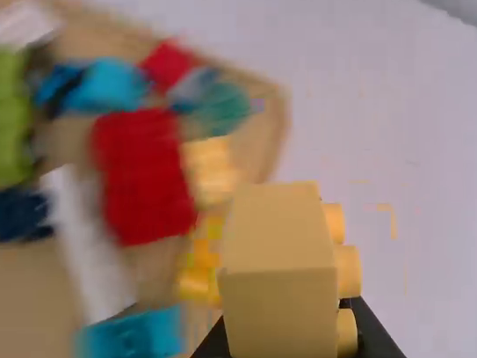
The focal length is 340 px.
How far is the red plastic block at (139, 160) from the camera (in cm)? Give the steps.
Physical span ≈ 9.4 cm
Edge pixels: (129, 113), (156, 239)
Span in pixels = √((156 − 129)² + (239 − 113)²) = 129 px
Distance from the camera = focal length × physical span / span in pixels = 340 × 9.4 / 129 = 24.8 cm
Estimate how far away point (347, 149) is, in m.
0.313
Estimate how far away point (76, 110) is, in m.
0.253
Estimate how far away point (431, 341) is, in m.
0.290
